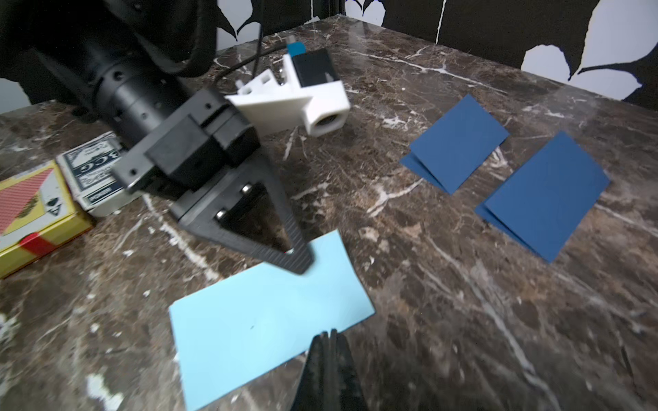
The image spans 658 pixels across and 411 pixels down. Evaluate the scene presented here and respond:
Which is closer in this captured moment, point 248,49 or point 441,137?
point 441,137

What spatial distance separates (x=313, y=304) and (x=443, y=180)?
159mm

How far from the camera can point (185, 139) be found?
11.1 centimetres

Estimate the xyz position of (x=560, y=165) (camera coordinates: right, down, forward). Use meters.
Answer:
(0.213, -0.039, 0.209)

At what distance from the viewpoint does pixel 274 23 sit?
0.546 metres

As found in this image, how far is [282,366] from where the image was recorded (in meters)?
0.140

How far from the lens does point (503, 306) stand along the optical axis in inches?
6.11

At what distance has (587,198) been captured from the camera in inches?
7.90

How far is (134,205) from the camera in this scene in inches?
8.83

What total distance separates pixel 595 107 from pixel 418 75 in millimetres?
218

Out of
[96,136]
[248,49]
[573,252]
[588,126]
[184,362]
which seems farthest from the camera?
[248,49]

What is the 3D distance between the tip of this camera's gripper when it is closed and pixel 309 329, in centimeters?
5.8

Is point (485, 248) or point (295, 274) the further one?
point (485, 248)

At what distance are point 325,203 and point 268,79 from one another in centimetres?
10.4

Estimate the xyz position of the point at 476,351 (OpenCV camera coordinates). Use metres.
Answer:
(0.092, 0.080, 0.141)

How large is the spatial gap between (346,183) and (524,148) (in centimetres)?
19.9

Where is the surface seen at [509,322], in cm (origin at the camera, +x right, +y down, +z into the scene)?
(11.9, 6.7, 14.9)

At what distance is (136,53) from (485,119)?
1.025 ft

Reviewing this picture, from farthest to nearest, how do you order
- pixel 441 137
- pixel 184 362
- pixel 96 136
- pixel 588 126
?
1. pixel 96 136
2. pixel 588 126
3. pixel 441 137
4. pixel 184 362

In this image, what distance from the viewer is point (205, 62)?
0.131 metres

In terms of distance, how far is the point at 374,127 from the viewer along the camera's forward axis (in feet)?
0.929

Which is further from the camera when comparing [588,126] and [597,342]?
[588,126]

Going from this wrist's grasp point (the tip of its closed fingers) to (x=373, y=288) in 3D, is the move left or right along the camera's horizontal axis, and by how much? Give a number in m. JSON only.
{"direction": "right", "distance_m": 0.034}

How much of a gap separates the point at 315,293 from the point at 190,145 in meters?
0.111

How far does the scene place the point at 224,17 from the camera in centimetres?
48.6

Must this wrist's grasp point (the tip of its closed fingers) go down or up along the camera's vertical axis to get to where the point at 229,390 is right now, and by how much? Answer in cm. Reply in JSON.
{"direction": "down", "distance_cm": 4.6}

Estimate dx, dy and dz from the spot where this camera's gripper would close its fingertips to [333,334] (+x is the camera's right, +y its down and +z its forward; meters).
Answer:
(0.002, -0.007, -0.008)
